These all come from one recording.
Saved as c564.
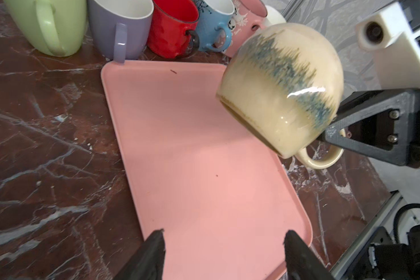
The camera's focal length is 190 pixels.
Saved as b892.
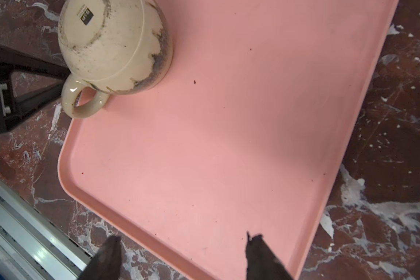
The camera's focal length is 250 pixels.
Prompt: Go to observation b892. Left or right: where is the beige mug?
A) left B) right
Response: A

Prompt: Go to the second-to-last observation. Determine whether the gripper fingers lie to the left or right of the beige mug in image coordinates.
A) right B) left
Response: B

